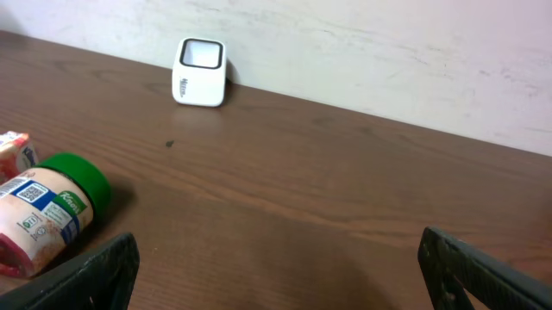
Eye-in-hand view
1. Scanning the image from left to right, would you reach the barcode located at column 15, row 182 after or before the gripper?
Before
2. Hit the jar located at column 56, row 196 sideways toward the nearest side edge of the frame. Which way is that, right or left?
Left
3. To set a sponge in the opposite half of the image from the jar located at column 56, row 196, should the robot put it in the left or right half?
Right
